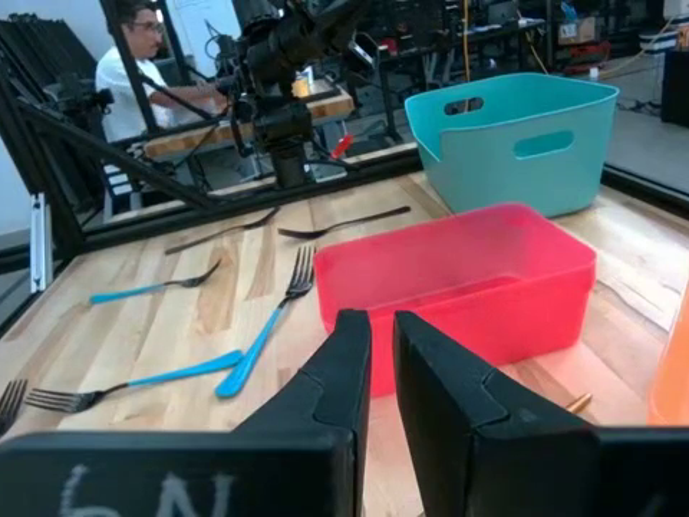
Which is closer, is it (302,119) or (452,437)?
(452,437)

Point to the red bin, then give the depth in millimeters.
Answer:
[464,280], 422 millimeters

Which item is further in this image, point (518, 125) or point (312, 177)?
point (312, 177)

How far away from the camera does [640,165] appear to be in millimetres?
2757

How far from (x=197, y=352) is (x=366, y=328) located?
14.06 inches

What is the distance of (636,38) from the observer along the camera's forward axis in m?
5.089

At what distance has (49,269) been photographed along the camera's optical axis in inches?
26.02

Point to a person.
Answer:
[141, 65]

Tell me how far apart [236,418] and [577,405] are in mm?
225

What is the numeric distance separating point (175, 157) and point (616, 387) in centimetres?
172.1

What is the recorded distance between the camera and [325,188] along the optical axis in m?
0.748

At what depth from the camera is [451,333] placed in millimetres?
299

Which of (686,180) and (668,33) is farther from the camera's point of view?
(668,33)

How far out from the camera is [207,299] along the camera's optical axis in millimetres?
507

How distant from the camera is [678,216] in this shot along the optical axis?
17.86 inches

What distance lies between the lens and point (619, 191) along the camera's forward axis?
1.749ft

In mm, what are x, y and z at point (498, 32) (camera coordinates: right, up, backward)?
(1522, 2231, -4580)

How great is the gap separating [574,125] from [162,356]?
0.439 meters

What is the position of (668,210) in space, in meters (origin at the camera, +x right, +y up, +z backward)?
(0.327, 0.049, -0.469)
